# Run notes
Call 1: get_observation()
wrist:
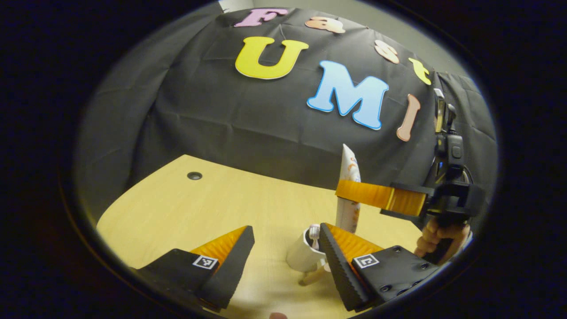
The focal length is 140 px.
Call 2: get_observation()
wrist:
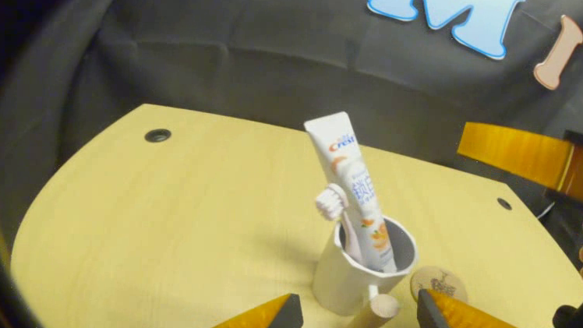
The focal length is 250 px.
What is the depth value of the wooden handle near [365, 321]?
About 0.140 m.
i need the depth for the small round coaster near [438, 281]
About 0.249 m.
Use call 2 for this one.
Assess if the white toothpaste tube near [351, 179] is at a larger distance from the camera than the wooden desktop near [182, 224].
No.
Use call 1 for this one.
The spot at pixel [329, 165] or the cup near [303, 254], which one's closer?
The cup near [303, 254].
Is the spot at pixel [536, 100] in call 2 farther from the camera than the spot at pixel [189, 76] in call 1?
No.
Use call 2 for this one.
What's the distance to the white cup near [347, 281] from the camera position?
About 0.180 m.
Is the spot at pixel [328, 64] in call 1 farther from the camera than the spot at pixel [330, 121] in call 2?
Yes.
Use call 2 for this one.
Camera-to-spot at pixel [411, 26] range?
About 0.447 m.
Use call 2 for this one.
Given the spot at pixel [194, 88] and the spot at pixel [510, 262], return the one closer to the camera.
The spot at pixel [510, 262].
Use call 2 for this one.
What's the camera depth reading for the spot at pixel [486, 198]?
About 0.479 m.
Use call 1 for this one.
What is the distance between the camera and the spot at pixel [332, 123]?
About 0.589 m.
